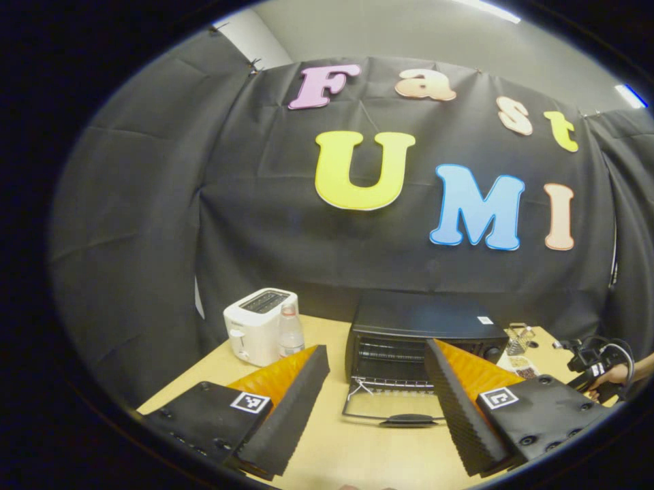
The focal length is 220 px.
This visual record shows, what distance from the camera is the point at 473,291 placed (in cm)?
61.9

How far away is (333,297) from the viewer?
2.542 feet

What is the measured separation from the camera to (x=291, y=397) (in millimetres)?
78

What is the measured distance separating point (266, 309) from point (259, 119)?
86.4 centimetres

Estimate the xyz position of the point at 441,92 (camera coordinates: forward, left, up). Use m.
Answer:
(0.602, -0.427, 0.748)

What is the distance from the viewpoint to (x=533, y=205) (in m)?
0.52

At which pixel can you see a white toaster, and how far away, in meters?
(257, 324), 0.447 meters

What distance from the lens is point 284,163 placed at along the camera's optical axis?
2.517ft

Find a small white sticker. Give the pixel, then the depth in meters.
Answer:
(484, 319), 0.386 meters

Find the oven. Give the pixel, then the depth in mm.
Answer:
[426,333], 361 mm

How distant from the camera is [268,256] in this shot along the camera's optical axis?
82.3 centimetres

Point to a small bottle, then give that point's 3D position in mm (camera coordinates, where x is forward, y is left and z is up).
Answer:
(289, 331), at (432, 87, -209)

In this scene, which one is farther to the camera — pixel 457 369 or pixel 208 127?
pixel 208 127

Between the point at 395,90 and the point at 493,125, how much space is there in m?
0.43

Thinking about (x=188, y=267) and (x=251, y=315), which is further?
(x=188, y=267)

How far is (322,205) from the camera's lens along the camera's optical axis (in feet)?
2.44

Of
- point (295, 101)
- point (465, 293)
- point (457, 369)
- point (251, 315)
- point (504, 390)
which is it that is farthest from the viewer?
point (295, 101)

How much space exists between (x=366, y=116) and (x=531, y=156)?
0.70m

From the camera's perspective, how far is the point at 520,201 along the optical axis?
543 millimetres

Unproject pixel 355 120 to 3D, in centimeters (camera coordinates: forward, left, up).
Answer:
(70.1, -8.2, 53.8)

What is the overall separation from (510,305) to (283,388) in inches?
34.53
